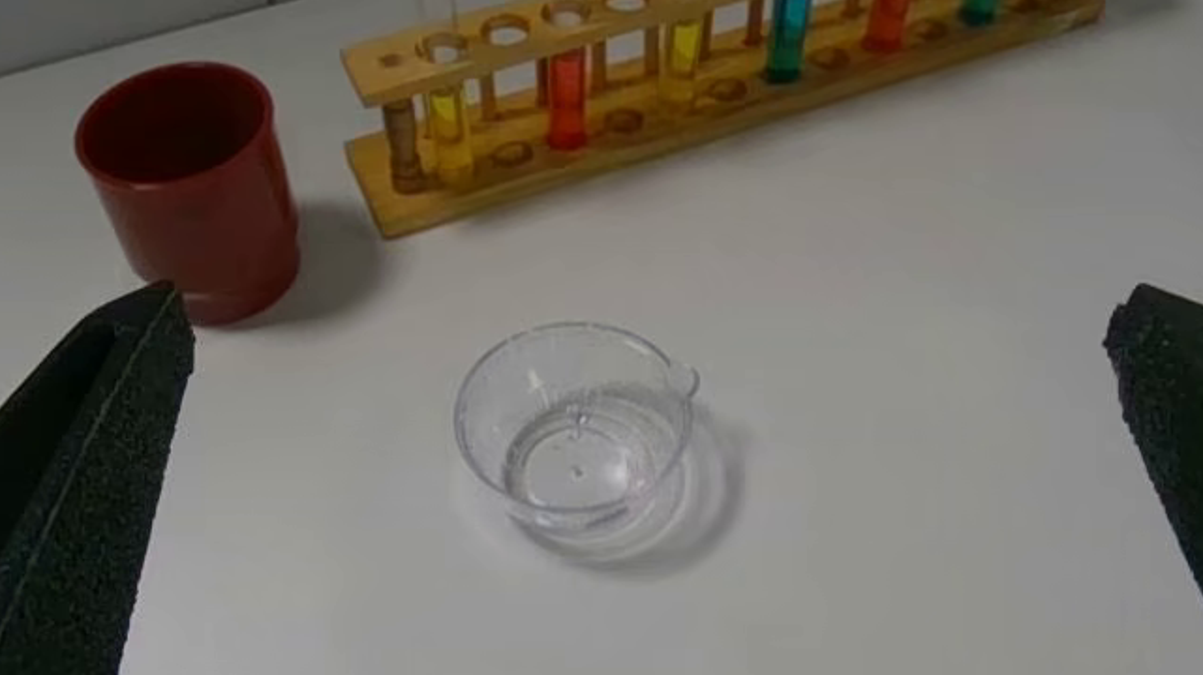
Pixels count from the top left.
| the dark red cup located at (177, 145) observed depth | 53.8 centimeters. |
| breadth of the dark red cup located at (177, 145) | 7.5 centimeters. |
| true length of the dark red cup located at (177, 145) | 11.2 centimeters. |
